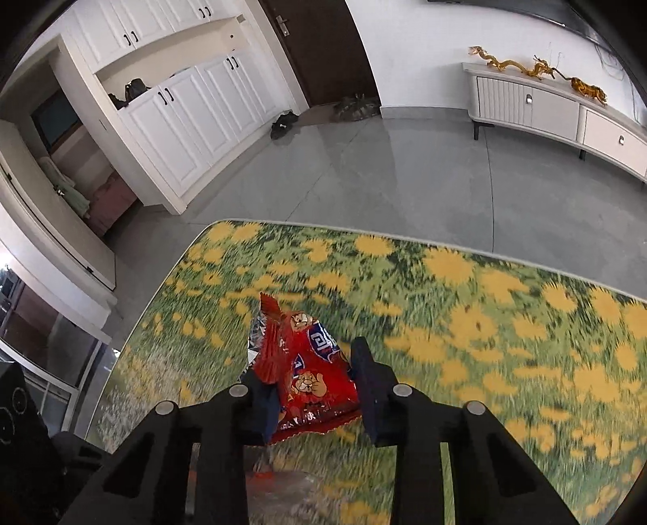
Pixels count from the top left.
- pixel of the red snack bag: column 307, row 372
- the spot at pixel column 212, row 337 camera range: 17 cm
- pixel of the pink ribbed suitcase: not in frame
